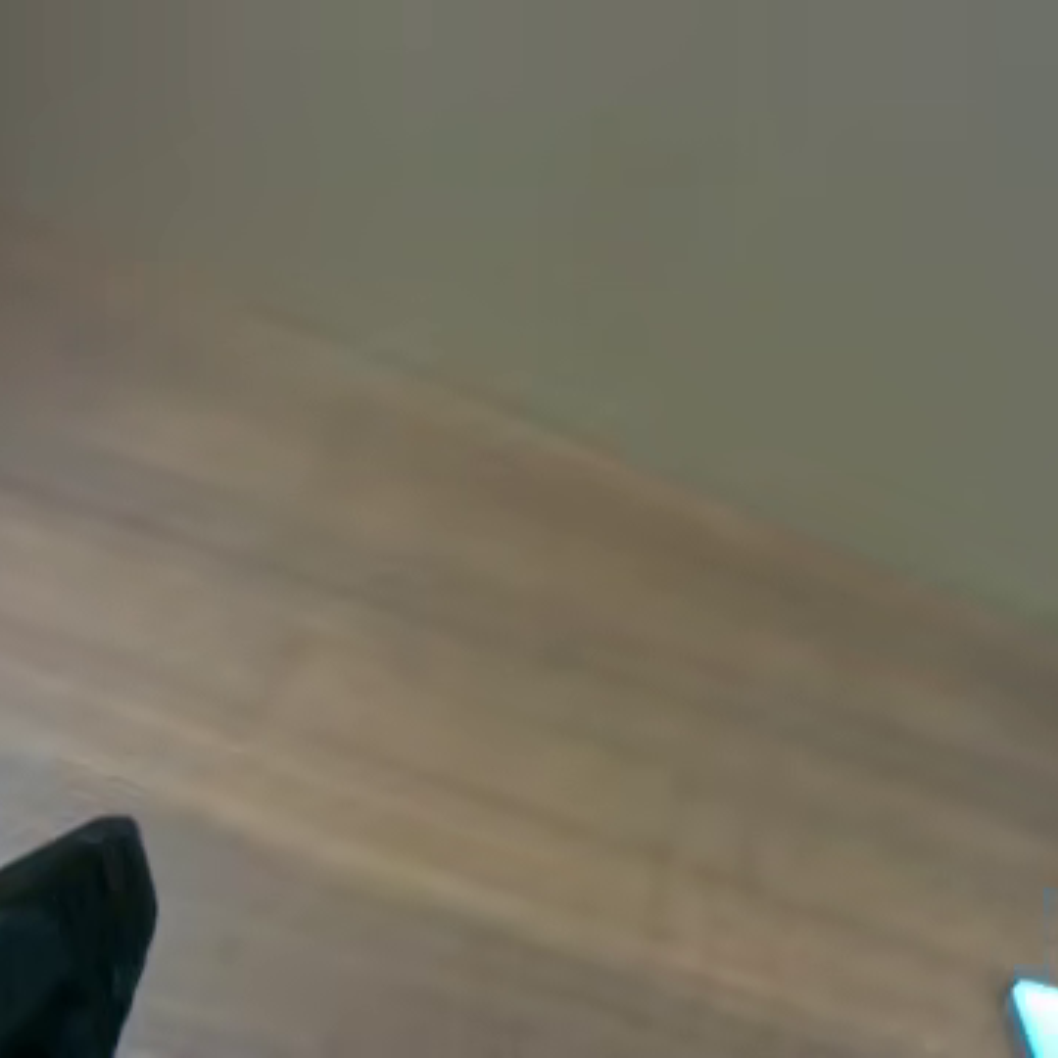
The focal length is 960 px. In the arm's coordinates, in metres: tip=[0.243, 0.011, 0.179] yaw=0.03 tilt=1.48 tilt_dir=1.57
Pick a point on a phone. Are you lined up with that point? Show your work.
Phone: at (1053, 1015)
Spot straight below the gripper: below the picture
Offset right in the picture ~ 0.254 m
Offset up in the picture ~ 0.148 m
Picture right, in the arm's axes = (cos(yaw), sin(yaw)) = (cos(0.03), sin(0.03)) = (1.000, 0.030)
Picture up, in the arm's axes = (-sin(yaw), cos(yaw)) = (-0.030, 1.000)
Move = offset right * picture right + offset up * picture up = 0.254 * (1.000, 0.030) + 0.148 * (-0.030, 1.000) = (0.250, 0.156) m
Target = tip + move = (0.243, 0.011) + (0.250, 0.156) = (0.493, 0.167) m
Length of the move = sqrt(0.250**2 + 0.156**2) = 0.295 m
Lined up (within 0.02 m)? 0.295 >= 0.02, so no
